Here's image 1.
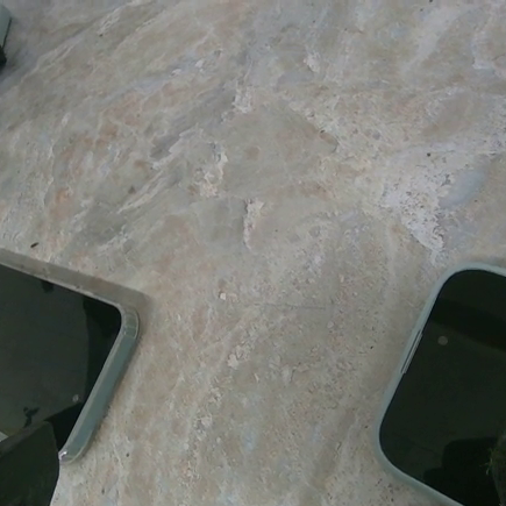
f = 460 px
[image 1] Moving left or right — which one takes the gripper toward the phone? left
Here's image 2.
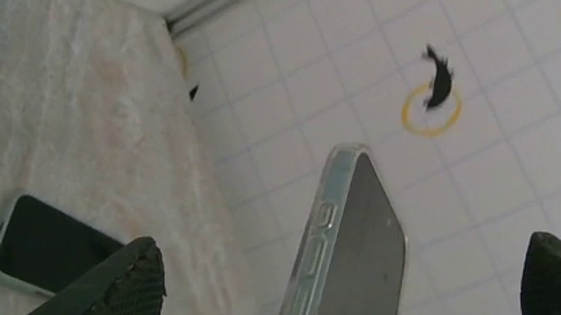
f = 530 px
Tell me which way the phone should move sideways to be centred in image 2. right
